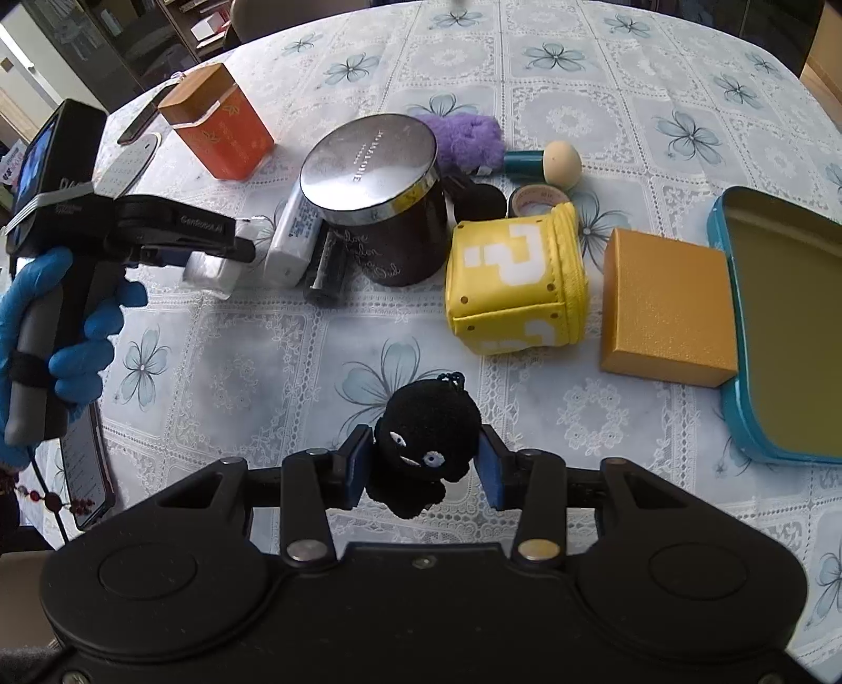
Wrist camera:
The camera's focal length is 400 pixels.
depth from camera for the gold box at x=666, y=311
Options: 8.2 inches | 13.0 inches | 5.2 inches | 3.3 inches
8.2 inches

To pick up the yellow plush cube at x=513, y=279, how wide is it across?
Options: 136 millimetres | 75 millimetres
75 millimetres

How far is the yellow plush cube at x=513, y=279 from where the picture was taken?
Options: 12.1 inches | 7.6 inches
7.6 inches

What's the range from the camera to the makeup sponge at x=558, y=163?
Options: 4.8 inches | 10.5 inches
10.5 inches

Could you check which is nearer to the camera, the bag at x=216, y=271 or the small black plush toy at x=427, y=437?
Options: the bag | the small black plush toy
the small black plush toy

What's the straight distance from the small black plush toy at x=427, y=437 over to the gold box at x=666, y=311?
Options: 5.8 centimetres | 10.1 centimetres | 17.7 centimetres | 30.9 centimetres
17.7 centimetres

